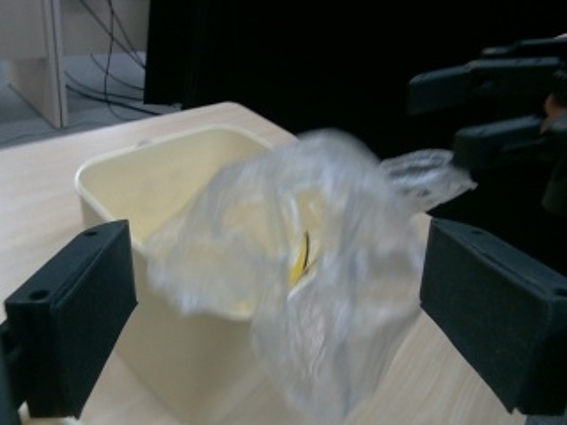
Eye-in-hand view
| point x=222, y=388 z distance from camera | 23.6 centimeters |
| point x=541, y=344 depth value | 6.7 centimeters |
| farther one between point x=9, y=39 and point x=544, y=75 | Point x=9, y=39 |
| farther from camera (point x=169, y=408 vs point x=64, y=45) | Point x=64, y=45 |
